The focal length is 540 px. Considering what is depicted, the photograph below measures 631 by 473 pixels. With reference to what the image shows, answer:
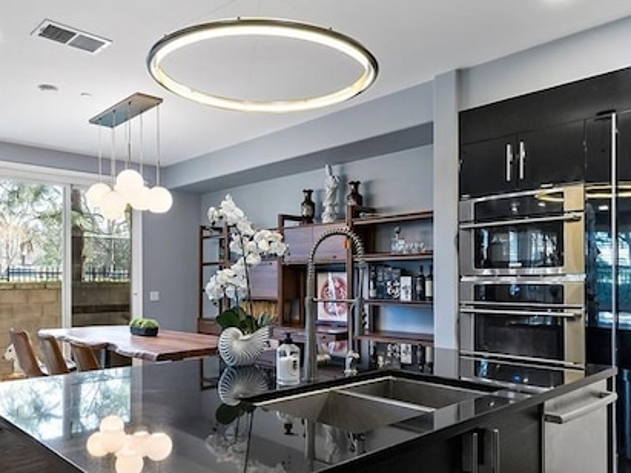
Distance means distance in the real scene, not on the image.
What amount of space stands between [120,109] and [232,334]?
319 centimetres

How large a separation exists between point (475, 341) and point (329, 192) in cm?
225

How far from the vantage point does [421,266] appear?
501 cm

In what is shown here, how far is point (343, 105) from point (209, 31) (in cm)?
306

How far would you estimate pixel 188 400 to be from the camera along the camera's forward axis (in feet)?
5.36

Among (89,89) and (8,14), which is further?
(89,89)

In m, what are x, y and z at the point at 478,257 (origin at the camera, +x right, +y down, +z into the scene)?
(1.12, 0.15, 3.87)

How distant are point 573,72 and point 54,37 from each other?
10.7 feet

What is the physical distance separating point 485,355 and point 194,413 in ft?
8.82

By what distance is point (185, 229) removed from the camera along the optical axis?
7.38 m

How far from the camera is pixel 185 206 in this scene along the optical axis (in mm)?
7407

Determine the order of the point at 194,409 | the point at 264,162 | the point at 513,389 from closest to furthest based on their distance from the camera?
1. the point at 194,409
2. the point at 513,389
3. the point at 264,162

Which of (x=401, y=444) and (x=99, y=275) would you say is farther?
(x=99, y=275)

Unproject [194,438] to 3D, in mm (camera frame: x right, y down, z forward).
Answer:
(-286, 476, 1227)

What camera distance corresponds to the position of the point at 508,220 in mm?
3724

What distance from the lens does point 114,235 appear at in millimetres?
6718

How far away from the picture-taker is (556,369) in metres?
2.25

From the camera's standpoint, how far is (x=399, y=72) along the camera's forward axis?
415 cm

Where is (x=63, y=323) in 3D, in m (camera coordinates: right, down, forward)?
(-2.98, 1.02, 6.09)

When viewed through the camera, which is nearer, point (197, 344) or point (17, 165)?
point (197, 344)

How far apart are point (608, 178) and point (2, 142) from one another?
5.73m

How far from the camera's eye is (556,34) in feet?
11.9

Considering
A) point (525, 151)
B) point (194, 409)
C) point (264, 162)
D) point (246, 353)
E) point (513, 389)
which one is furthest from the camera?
point (264, 162)
